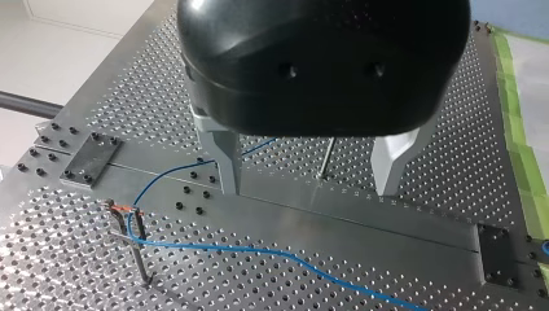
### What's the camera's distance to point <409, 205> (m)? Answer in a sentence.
Along the camera's viewing axis, point <409, 205> is 0.63 m out.

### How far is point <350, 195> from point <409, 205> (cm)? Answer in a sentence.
The distance of point <350, 195> from point <409, 205> is about 10 cm.

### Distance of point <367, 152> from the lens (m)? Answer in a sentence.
From the viewpoint of this photo, point <367, 152> is 0.69 m away.

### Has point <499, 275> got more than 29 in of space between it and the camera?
no

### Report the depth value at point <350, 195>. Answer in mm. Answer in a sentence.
Relative to the camera, point <350, 195> sits at a depth of 626 mm.

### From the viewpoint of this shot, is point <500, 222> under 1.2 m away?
yes

